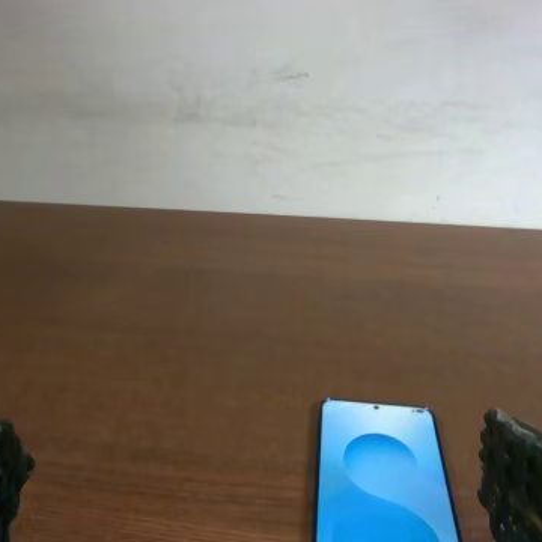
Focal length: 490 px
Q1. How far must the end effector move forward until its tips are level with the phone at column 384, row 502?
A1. 0.115 meters forward.

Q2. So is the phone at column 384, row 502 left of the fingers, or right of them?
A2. right

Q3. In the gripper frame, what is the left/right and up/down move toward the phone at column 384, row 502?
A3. 0.071 meters right / 0.160 meters down.

